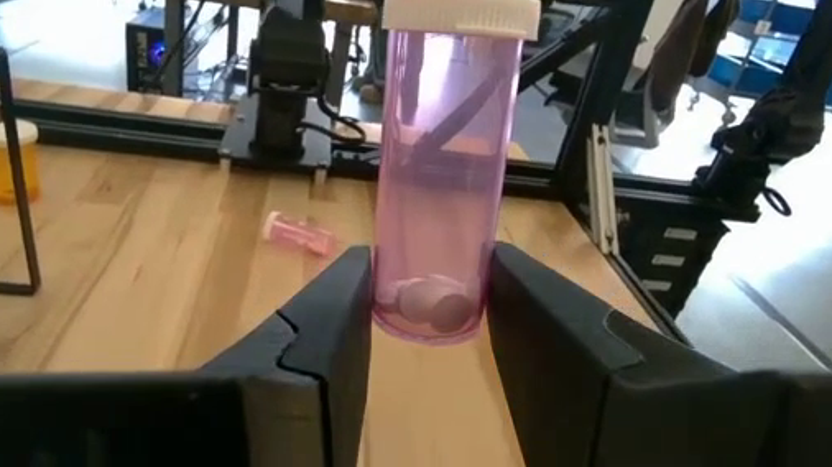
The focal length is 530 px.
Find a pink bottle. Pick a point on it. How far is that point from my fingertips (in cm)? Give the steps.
Where the fingertips would meet: pixel (426, 269), depth: about 11.0 cm
Pink bottle: pixel (461, 28), depth: about 8.5 cm
Forward = object depth - fingertip depth = 8.5 - 11.0 = -2.5 cm
Right of the fingertips: about 0.3 cm
Down from the fingertips: about -4.3 cm
Straight-line distance = sqrt(forward^2 + right^2 + down^2) = sqrt((-2.5)^2 + 0.3^2 + (-4.3)^2) = 5.0 cm
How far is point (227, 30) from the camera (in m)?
2.81
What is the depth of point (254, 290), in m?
0.43
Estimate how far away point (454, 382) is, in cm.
37.8
